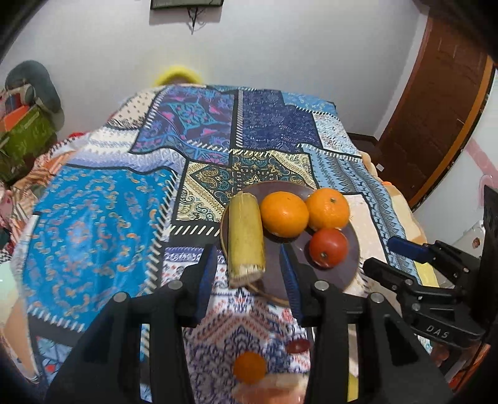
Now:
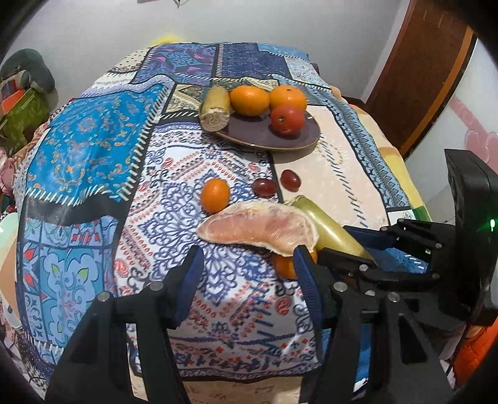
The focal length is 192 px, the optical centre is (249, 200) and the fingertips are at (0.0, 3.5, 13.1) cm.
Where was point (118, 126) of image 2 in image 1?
[117, 239]
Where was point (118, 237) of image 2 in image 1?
out of view
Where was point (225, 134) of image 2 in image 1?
[259, 288]
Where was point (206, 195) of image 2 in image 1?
[239, 370]
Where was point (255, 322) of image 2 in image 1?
out of view
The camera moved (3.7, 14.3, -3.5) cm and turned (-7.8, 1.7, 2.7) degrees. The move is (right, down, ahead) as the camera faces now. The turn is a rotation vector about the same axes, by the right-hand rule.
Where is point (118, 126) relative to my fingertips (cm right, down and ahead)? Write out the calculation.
Match in image 1: (117, 239)
Lens distortion: too large to triangulate
Depth ≈ 22.6 cm
Right of the camera ≈ -20.1 cm
Down from the camera ≈ -11.3 cm
Offset = (right, down, depth) - fingertips = (-20.1, -11.3, 22.6) - (0.0, 3.5, 13.1) = (-20.1, -14.8, 9.5) cm
Between the fingers? no
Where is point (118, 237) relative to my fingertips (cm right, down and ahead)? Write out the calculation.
Match in image 1: out of view, so can't triangulate
Depth ≈ 13.3 cm
Right of the camera ≈ -11.2 cm
Down from the camera ≈ 3.2 cm
Offset = (right, down, depth) - fingertips = (-11.2, 3.2, 13.3) - (0.0, 3.5, 13.1) = (-11.2, -0.3, 0.2) cm
Between the fingers? no
